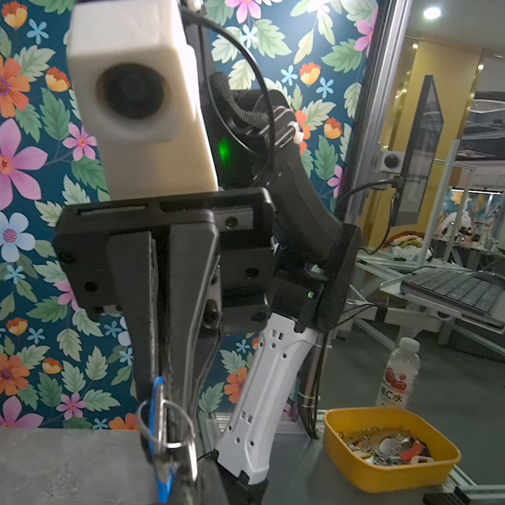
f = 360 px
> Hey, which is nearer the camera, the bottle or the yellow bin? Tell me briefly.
The yellow bin, by the look of it.
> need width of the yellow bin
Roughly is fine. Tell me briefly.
About 26 cm across.
